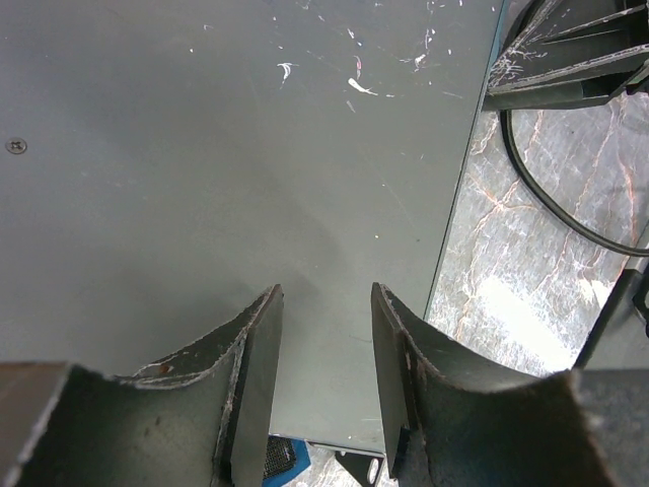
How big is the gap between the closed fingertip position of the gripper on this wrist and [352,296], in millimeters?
40

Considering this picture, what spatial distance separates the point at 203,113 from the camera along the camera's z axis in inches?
6.42

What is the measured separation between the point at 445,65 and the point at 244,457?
21.0 centimetres

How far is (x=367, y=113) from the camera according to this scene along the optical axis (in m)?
0.195

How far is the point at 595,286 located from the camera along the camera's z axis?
0.325 metres

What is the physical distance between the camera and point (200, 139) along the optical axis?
16.2 centimetres

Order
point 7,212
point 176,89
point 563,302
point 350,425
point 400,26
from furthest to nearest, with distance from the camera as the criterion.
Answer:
point 563,302, point 400,26, point 350,425, point 176,89, point 7,212

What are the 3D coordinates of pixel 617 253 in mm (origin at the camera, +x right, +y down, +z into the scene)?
(247, 7, 338)

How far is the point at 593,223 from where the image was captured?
0.327 meters

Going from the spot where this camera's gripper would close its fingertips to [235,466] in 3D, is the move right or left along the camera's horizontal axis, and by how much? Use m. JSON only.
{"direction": "left", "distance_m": 0.017}

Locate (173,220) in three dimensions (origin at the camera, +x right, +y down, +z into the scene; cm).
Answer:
(-6.2, -0.9, 15.7)

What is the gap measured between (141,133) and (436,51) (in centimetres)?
15.6

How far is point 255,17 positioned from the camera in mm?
174

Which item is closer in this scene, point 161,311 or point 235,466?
point 235,466

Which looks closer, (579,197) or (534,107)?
(534,107)

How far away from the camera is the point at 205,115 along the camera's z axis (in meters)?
0.163

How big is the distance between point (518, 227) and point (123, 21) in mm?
270

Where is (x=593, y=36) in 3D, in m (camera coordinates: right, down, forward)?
(0.145, -0.114, 0.216)

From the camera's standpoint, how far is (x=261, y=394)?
10.4 cm

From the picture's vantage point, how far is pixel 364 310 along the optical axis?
18.9 cm

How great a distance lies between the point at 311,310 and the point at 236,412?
0.325 ft

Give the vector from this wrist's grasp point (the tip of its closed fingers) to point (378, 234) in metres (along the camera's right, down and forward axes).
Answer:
(0.025, -0.023, 0.045)

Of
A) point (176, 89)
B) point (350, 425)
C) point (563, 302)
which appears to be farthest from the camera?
point (563, 302)

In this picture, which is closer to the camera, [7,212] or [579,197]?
[7,212]

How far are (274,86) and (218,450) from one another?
15.1 centimetres

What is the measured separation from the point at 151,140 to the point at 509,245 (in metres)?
0.244

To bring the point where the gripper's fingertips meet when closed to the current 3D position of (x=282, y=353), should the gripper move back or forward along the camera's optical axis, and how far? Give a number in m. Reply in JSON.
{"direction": "forward", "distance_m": 0.023}
